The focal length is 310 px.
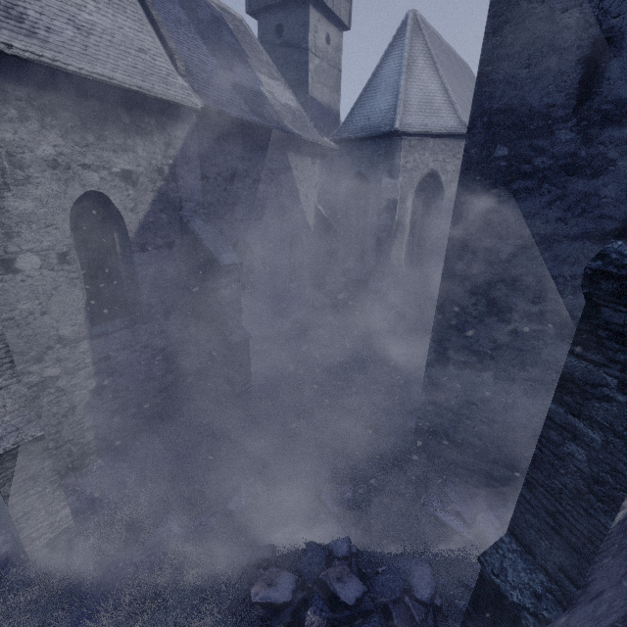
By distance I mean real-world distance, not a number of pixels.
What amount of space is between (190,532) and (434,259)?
1153 cm

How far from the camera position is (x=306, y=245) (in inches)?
491

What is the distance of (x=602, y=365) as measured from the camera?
2.22 m

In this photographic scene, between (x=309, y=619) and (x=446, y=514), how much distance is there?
297 cm

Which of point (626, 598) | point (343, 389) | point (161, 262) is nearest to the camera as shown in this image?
point (626, 598)

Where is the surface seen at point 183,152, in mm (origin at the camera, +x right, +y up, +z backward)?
(-2882, 3578, -6961)

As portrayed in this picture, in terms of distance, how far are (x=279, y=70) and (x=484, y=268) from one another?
15.9 metres

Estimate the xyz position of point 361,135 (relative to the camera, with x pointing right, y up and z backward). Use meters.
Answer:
(1.73, 6.46, -11.38)

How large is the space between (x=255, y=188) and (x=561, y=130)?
743cm

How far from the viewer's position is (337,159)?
40.6 feet

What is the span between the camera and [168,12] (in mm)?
8219

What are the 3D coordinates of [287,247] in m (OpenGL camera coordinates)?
(-0.95, 2.42, -11.47)

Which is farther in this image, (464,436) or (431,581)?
(464,436)

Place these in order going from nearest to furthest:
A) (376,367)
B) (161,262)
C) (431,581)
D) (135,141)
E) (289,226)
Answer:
(431,581)
(135,141)
(161,262)
(376,367)
(289,226)

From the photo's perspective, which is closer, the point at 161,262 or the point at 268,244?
the point at 161,262

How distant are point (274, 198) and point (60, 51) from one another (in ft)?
20.2

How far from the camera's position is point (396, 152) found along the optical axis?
11.0 m

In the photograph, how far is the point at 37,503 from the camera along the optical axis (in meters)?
4.63

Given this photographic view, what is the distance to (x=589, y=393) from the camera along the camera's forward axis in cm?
230

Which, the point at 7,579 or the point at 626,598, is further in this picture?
the point at 7,579

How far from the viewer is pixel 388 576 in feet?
14.3

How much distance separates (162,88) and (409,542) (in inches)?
358

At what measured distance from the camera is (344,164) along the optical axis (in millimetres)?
12258
